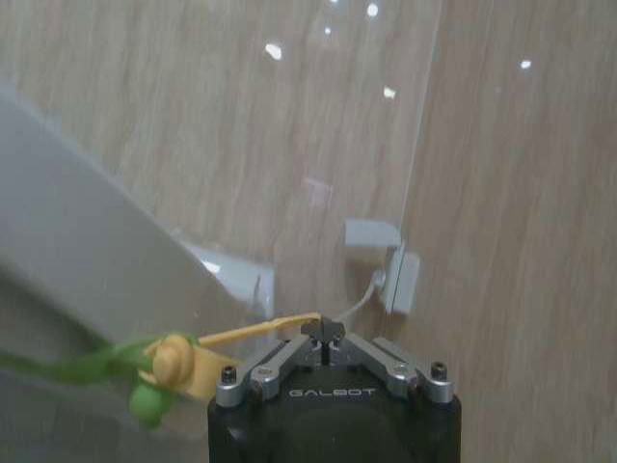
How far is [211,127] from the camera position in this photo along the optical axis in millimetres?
622

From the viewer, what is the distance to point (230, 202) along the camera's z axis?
63.1 cm

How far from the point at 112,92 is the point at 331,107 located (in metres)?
0.430

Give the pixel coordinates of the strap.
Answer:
(174, 364)

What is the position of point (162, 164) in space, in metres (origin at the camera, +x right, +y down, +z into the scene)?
(-0.300, -0.109, 0.619)

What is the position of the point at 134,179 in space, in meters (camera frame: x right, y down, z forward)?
(-0.357, -0.086, 0.620)

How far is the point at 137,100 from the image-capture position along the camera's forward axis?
0.608 meters

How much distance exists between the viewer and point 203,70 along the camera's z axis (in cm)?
61.6

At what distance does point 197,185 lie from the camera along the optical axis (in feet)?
2.052

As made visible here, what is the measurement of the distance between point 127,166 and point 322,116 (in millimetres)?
397

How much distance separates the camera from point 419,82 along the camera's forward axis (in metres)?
0.631

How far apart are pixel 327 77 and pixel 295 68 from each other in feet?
0.214

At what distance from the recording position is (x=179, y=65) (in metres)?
0.612

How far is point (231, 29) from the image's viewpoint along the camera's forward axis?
0.615 m

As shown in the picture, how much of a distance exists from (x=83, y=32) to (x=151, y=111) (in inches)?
6.53
